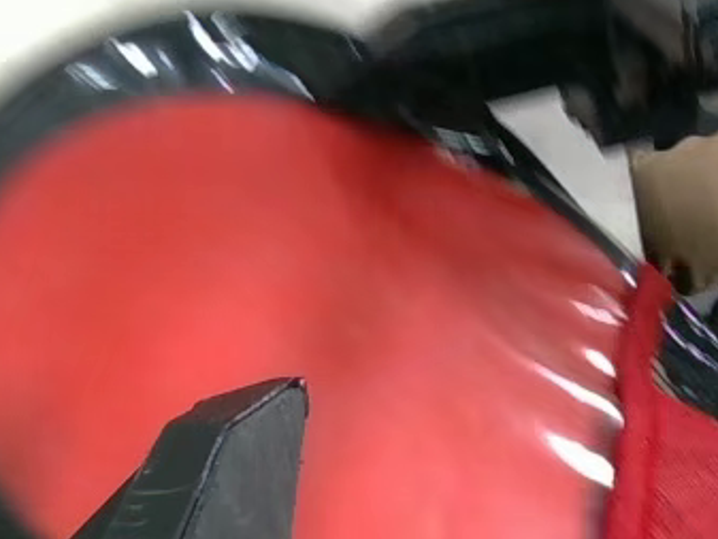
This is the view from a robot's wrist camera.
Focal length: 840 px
(1) From where this photo was taken, how far away is the spot at (608,79)?
[a] 22.5 centimeters
[b] 45.1 centimeters
[c] 180.6 centimeters
[d] 90.2 centimeters
Solution: [a]
(2) Estimate how far the spot at (608,79) lies from the spot at (572,214) in the physical scene.
[a] 4.7 centimeters
[b] 2.9 centimeters
Solution: [a]
(3) Compared with the spot at (642,444), is the spot at (33,525) closer to the camera?
[a] No
[b] Yes
Solution: [b]
(4) Tell which is farther away: the spot at (405,188) or the spot at (544,478).
[a] the spot at (405,188)
[b] the spot at (544,478)
Solution: [a]
(5) Report the depth value at the spot at (403,273).
[a] 47.9 centimeters
[b] 22.8 centimeters
Solution: [b]
(6) What's the distance to the spot at (572,214) from the camera position?
[a] 25.8 centimeters
[b] 16.4 centimeters
Solution: [a]
(7) Now find how far the spot at (403,273) is from the spot at (544,478).
[a] 4.5 centimeters
[b] 6.6 centimeters
[c] 9.5 centimeters
[d] 3.1 centimeters
Solution: [b]
(8) What is the Euclidean distance between the spot at (405,188) and the spot at (33,525)?
[a] 20.6 centimeters
[b] 8.6 centimeters
[c] 13.3 centimeters
Solution: [c]
